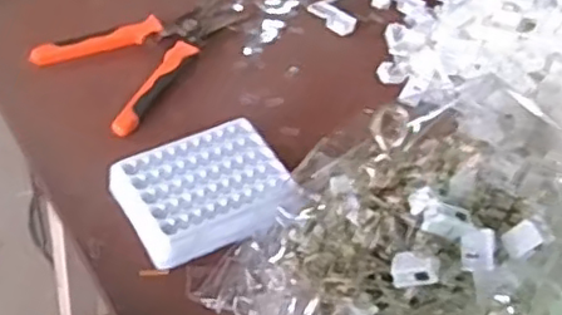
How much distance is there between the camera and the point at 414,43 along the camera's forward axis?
2.532 feet

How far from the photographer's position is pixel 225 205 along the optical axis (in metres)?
0.577

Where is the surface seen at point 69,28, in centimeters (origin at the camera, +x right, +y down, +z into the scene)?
(-21.3, -13.0, 74.1)

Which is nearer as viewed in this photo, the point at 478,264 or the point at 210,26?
the point at 478,264

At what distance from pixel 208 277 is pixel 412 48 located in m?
0.343

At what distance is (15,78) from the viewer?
0.701m

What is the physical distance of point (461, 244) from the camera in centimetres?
48.4

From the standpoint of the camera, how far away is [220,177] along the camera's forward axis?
1.952 ft

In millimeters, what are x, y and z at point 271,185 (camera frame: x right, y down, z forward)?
(-8, 23, 602)

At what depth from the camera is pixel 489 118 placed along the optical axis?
2.249ft

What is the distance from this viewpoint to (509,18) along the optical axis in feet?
2.389

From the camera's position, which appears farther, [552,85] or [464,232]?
[552,85]

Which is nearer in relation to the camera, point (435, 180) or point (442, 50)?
point (435, 180)

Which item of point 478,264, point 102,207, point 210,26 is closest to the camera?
point 478,264

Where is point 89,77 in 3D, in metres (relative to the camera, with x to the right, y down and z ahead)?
(-0.183, -0.077, 0.700)

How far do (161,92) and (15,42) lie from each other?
15.6 centimetres

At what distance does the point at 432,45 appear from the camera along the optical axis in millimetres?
763

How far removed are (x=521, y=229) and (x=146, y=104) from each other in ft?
1.174

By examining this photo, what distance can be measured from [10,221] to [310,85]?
886mm

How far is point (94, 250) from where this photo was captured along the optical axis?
0.570 m

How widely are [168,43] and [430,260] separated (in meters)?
0.378

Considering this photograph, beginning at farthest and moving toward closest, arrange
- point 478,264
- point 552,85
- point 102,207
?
point 552,85, point 102,207, point 478,264

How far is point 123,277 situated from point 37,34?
301mm
